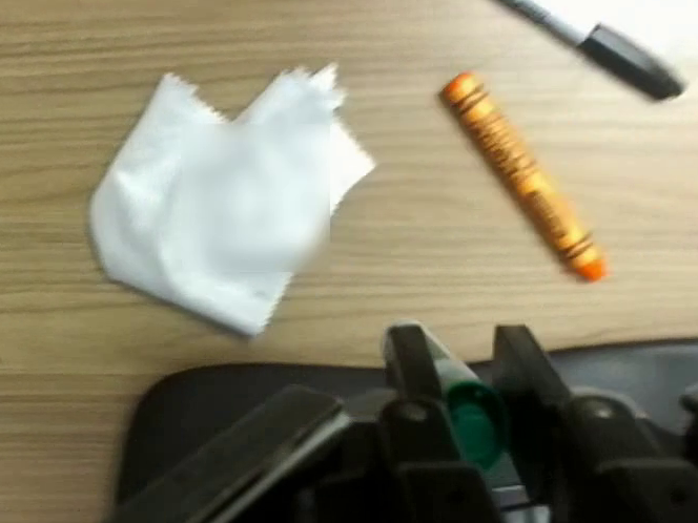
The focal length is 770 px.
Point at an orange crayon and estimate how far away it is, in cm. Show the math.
Pixel: (465, 95)
Opposite edges: (454, 80), (599, 279)
Apparent size = sqrt((599 - 454)^2 + (279 - 80)^2) = 246 px
True size: about 12.1 cm
Distance = focal length * true size / apparent size = 770 * 12.1 / 246 = 37.9 cm
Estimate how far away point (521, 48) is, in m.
0.366
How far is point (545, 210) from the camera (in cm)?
37.4
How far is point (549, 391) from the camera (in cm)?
13.8
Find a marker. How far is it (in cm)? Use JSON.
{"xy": [614, 53], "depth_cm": 35.9}
